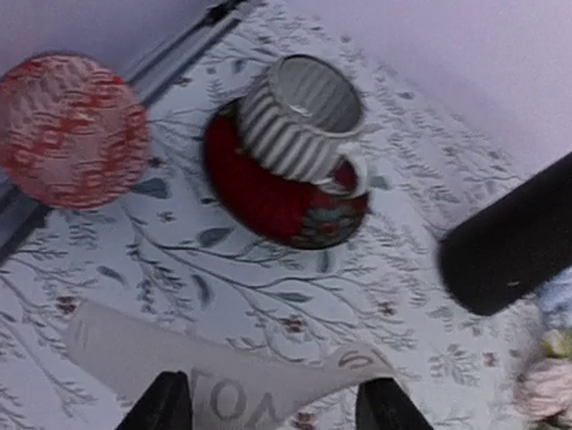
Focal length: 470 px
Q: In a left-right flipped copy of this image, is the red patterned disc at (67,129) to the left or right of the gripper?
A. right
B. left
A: A.
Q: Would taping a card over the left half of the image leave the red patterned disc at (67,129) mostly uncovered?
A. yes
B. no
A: B.
